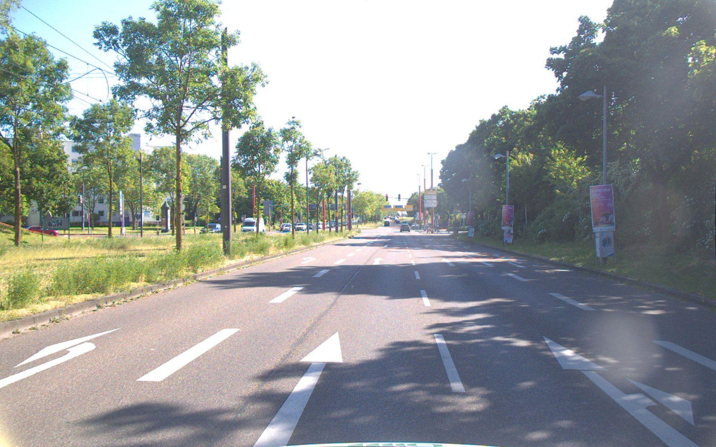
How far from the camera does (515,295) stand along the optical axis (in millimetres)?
12967

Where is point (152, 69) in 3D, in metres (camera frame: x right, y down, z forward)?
(-5.64, -3.83, 16.04)

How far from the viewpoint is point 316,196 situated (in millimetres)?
48694

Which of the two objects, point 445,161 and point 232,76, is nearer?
point 232,76

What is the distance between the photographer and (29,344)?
7.54 m

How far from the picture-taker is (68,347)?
23.8 ft

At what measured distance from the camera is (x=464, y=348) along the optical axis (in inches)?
293

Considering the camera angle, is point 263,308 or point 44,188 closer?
point 263,308

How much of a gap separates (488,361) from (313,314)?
4038mm

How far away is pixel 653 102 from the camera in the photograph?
21.9m

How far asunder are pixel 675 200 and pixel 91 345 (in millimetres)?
24957

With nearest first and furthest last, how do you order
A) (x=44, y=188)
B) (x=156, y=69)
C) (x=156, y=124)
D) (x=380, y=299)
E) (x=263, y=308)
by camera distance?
(x=263, y=308)
(x=380, y=299)
(x=156, y=69)
(x=156, y=124)
(x=44, y=188)

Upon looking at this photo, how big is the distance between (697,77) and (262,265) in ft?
46.8

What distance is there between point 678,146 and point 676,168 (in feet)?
17.0

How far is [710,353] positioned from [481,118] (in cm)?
5082

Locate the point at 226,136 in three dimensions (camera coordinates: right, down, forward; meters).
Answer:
(-5.15, -2.98, 22.53)

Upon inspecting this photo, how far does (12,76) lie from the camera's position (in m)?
26.3

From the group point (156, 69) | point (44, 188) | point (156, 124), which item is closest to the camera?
point (156, 69)

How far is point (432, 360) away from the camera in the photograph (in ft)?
21.9

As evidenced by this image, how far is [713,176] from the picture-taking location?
23518 millimetres

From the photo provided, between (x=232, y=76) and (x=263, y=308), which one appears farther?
(x=232, y=76)

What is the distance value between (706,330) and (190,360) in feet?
24.0

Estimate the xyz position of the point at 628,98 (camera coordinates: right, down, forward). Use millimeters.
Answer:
(10173, -4457, 23116)
